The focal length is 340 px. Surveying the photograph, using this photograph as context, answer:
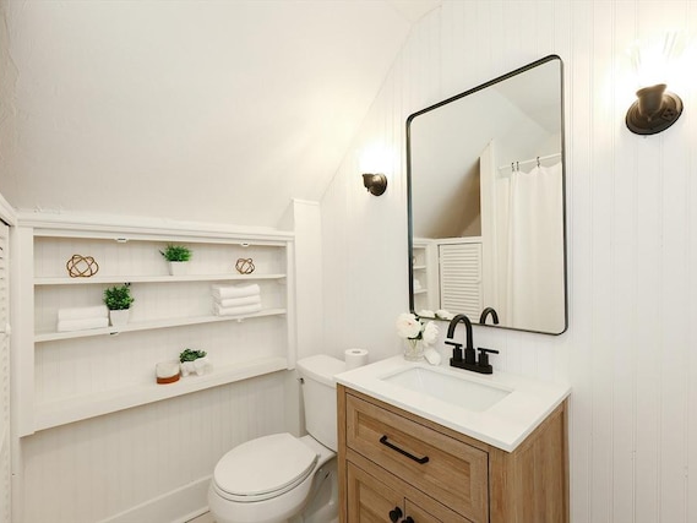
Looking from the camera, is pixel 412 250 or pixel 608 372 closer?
pixel 608 372

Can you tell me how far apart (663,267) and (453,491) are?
35.4 inches

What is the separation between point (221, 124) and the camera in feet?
5.18

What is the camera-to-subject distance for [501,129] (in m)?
1.34

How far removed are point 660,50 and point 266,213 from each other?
1845 millimetres

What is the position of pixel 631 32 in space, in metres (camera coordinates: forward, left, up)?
(1.05, -0.88, 0.71)

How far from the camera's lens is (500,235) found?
135 centimetres

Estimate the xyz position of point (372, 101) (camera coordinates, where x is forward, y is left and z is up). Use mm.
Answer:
(1851, -134, 881)

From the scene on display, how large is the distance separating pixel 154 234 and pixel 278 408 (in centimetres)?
133

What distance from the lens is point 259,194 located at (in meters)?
1.98

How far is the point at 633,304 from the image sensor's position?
106 centimetres

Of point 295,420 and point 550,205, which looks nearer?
point 550,205

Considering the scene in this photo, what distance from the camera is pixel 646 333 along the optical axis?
41.0 inches

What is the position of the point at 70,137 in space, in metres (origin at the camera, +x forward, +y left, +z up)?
(1.34, 1.12, 0.50)

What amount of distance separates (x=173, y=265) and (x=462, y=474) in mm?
1603

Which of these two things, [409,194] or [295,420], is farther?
[295,420]

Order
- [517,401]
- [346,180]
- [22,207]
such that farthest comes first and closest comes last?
1. [346,180]
2. [22,207]
3. [517,401]

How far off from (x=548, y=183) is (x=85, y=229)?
1913mm

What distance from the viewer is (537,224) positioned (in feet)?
4.12

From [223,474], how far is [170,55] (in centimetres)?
171

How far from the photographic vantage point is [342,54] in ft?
5.28

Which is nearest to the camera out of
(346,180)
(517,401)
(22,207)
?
(517,401)

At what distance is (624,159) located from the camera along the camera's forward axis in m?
1.07
